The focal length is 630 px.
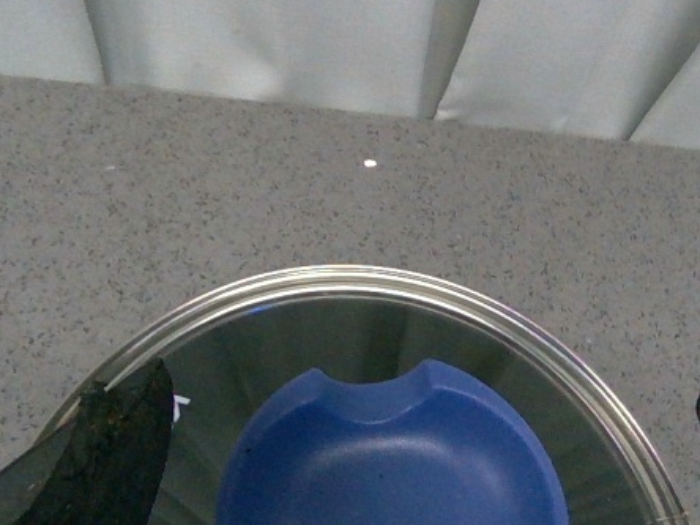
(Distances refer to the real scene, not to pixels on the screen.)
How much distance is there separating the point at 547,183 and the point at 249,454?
29.1 centimetres

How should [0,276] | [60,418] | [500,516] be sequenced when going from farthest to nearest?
[0,276], [60,418], [500,516]

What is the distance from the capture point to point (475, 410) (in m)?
0.12

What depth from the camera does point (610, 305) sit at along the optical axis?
1.014 feet

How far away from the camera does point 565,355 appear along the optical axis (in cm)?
17.9

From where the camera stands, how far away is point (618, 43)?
0.34 m

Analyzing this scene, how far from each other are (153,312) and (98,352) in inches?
1.11

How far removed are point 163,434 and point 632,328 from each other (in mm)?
265

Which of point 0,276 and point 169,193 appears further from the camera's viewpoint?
point 169,193

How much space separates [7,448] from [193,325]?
12.4 centimetres

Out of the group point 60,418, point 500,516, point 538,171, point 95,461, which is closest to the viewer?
point 95,461

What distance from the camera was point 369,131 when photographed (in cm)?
36.7

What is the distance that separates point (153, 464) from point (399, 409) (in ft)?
0.15

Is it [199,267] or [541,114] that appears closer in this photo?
[199,267]

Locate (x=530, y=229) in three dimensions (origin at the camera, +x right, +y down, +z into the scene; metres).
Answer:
(0.097, -0.018, 0.334)

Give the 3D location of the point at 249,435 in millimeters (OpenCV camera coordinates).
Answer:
(-18, 31, 111)

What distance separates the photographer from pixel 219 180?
1.090ft

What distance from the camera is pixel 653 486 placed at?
0.15m

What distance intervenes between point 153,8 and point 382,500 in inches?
12.14

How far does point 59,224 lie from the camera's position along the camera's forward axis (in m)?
0.30

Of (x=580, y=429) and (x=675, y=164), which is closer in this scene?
(x=580, y=429)

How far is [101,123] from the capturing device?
1.145ft

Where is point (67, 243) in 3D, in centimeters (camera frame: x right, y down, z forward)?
(-13.2, -0.9, 29.8)
